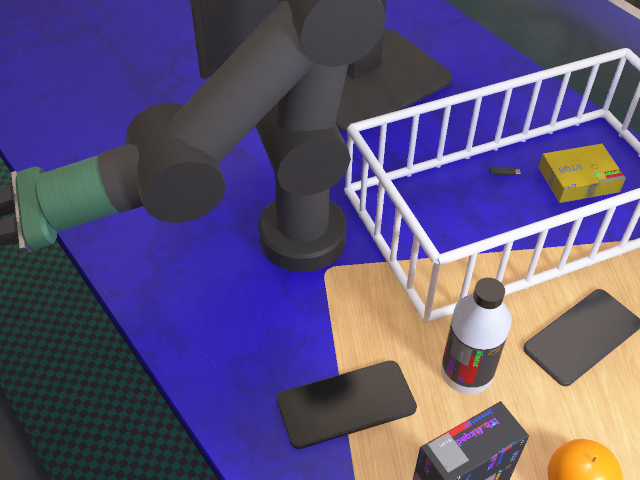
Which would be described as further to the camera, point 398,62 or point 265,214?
point 398,62

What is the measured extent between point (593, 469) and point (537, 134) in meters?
0.544

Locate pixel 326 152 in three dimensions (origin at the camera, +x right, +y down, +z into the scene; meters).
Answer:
(0.007, -0.095, 0.875)

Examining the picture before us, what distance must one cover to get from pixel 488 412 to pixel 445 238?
38.2 centimetres

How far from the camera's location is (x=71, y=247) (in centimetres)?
103.7

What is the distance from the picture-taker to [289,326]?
0.961 metres

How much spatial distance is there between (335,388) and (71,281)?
1.429 metres

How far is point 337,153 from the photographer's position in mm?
881

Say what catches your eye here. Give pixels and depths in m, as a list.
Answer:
- bottle (476, 338): 0.821 m

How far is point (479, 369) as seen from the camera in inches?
33.95

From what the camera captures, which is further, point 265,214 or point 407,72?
point 407,72

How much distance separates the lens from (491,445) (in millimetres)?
682

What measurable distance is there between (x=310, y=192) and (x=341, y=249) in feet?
0.432

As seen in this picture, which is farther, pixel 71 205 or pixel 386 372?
pixel 386 372

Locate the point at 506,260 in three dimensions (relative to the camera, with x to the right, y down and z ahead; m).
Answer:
(0.215, 0.024, 0.928)

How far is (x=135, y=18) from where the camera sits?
136.3 centimetres

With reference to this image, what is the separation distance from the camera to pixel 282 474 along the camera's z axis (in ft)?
2.758

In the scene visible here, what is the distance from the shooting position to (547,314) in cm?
97.4
